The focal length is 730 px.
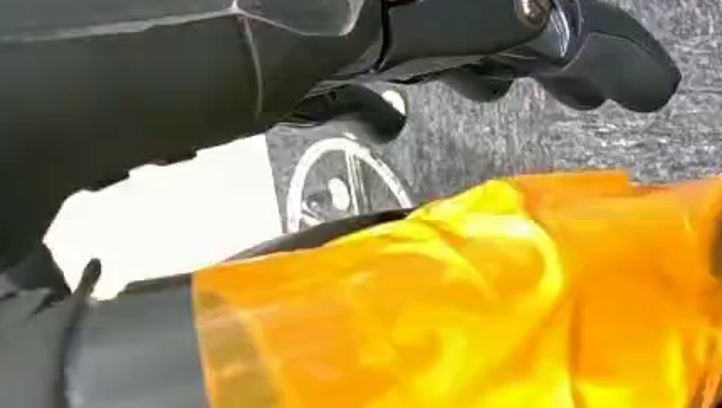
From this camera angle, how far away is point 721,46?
0.566m

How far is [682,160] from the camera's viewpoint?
2.031 feet

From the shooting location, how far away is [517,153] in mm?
794

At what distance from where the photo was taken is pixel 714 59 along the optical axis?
573 millimetres

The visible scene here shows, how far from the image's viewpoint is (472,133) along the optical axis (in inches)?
33.34

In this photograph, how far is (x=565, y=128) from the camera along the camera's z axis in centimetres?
72.9
